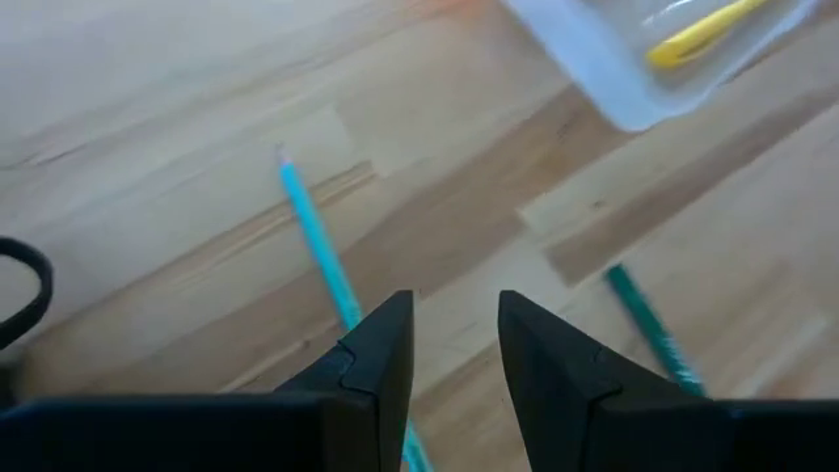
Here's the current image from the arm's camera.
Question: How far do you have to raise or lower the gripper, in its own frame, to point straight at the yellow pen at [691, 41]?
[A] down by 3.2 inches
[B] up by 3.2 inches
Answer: B

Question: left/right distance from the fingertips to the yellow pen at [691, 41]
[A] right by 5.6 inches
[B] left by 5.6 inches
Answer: A

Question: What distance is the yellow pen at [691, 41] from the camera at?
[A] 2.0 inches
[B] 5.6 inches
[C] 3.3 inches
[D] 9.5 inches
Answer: D

